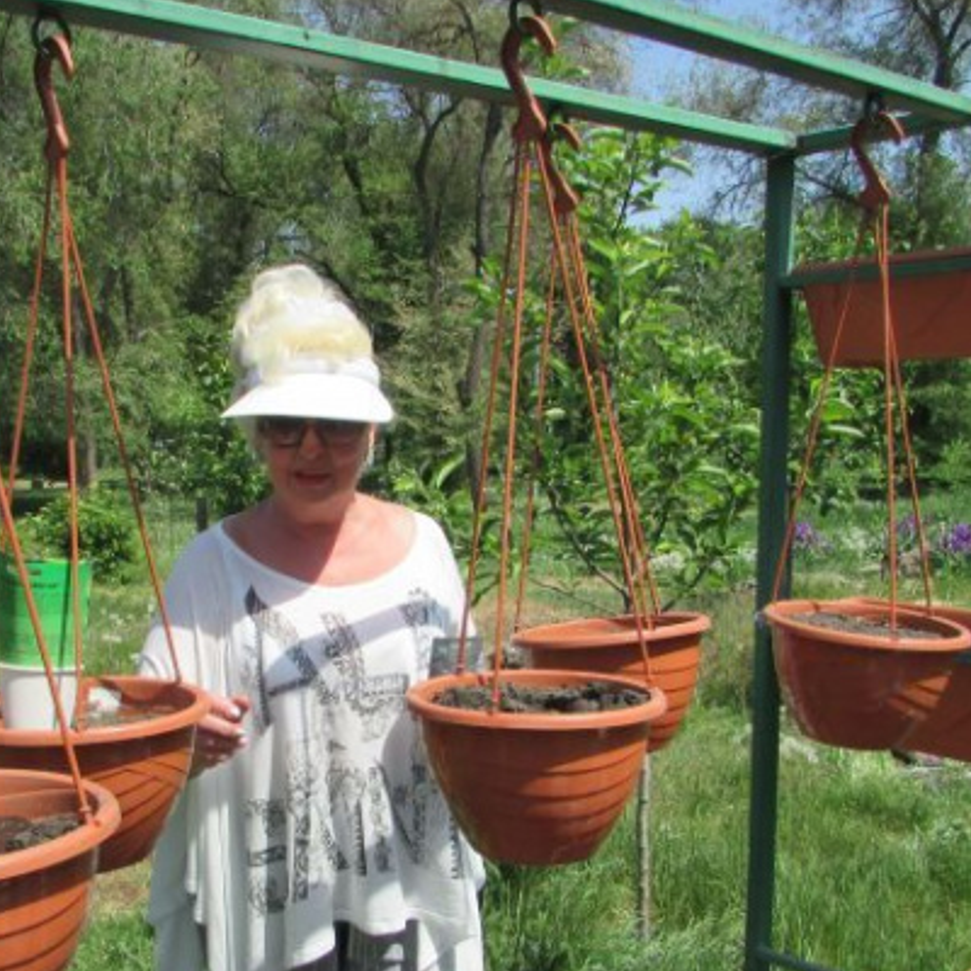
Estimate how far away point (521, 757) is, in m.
1.43
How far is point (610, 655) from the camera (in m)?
1.80
